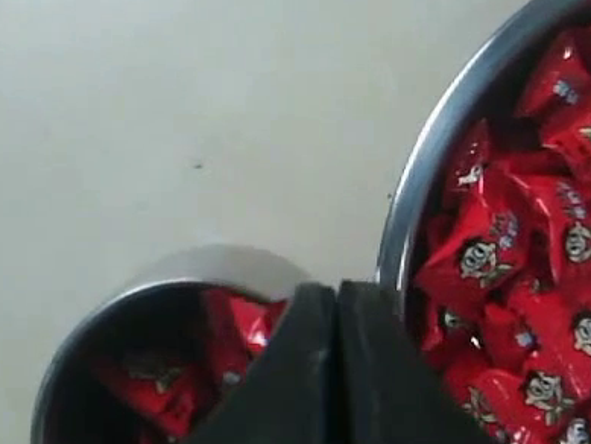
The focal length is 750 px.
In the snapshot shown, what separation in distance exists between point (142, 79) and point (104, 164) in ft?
0.10

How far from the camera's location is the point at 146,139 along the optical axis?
0.806ft

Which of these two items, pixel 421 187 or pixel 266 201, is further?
pixel 266 201

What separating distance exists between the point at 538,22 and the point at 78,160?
15.0 cm

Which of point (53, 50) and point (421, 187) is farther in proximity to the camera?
point (53, 50)

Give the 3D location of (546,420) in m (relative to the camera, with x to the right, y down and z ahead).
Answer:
(0.072, 0.057, 0.221)

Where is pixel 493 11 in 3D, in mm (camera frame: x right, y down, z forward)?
(65, -69, 239)

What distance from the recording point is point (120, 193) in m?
0.25

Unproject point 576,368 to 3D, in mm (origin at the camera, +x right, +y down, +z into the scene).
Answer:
(79, 41, 214)

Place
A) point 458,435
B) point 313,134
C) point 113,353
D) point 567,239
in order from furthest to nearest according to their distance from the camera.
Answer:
point 313,134 > point 567,239 > point 113,353 > point 458,435

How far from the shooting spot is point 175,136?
0.24m

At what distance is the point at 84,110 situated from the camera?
0.25 m

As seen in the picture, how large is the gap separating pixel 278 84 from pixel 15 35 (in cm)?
8.7

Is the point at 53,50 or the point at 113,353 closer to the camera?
the point at 113,353

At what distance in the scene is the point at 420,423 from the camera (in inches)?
3.12

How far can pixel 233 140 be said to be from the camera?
24.4 cm

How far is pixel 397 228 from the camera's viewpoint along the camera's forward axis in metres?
0.20

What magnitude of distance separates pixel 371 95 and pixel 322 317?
5.91 inches

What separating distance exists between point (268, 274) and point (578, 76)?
11.4 centimetres

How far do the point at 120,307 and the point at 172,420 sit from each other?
36 millimetres

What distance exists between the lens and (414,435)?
77 millimetres

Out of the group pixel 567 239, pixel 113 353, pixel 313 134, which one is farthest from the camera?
pixel 313 134

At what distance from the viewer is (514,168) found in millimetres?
219
